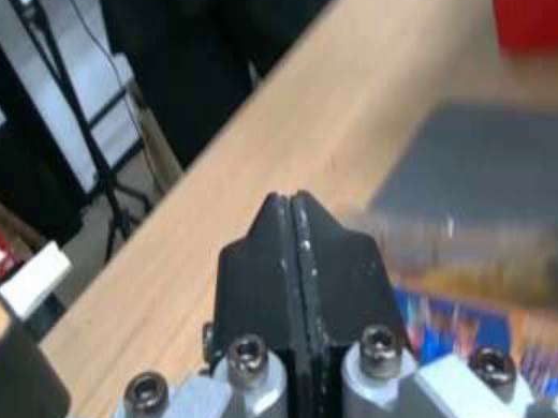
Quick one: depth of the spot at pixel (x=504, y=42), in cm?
42.5
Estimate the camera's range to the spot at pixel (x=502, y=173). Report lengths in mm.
345
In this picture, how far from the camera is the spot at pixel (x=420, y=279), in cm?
32.0
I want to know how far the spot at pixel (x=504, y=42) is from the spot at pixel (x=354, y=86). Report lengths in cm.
12.9
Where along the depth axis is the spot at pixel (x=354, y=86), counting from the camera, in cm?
49.0
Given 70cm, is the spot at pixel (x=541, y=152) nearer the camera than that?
Yep.
